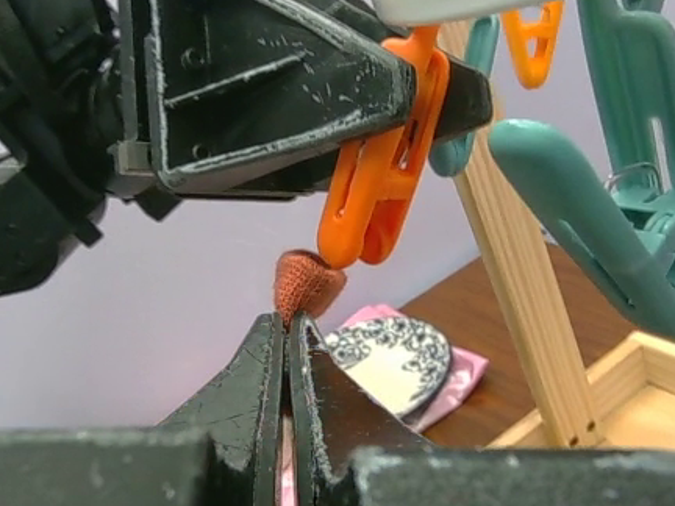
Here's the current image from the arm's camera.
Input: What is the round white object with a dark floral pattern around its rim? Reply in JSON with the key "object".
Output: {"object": "plate"}
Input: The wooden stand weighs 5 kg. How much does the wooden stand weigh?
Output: The wooden stand weighs 5 kg.
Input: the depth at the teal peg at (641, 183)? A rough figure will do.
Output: Its depth is about 0.12m.
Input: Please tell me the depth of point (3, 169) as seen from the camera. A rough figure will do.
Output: The depth is 0.28m.
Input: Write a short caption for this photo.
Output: Robot grippers at work beside a wooden stand hung with colourful clothes pegs.
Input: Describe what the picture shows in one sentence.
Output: Black robot grippers, one holding an orange clip and another pinching a reddish-brown piece of fabric, are near a wooden post with teal and orange clips, with a patterned plate on pink cloth on a brown table behind them.
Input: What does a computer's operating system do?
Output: It manages the computer's hardware and lets other programs run on it.
